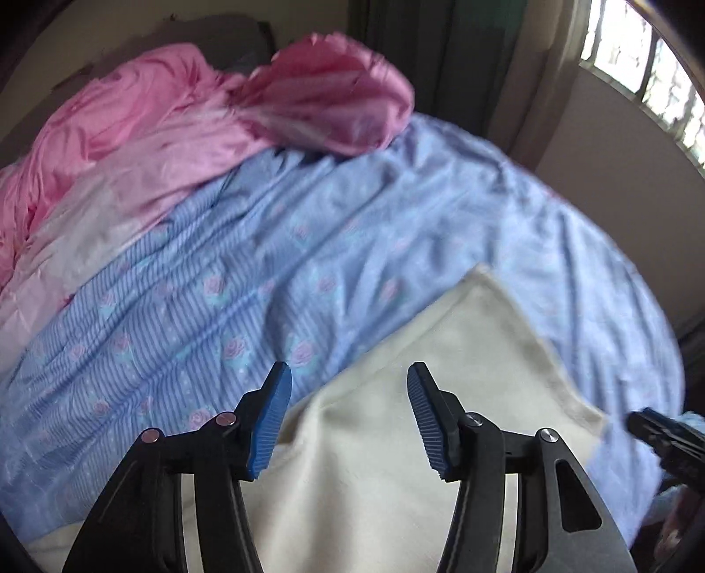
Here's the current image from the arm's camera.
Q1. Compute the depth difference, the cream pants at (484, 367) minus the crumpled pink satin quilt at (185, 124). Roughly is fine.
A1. -3 inches.

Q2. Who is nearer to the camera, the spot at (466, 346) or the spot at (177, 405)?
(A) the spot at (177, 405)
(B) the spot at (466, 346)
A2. A

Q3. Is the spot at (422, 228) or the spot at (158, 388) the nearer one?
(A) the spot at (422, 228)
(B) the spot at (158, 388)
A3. B

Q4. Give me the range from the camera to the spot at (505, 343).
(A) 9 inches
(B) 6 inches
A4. A

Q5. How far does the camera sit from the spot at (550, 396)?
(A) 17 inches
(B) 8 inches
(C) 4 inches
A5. B

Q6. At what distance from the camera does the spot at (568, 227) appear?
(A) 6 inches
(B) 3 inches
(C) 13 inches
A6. C

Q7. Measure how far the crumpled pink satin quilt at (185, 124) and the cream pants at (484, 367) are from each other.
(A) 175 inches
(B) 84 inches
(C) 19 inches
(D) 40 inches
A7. C

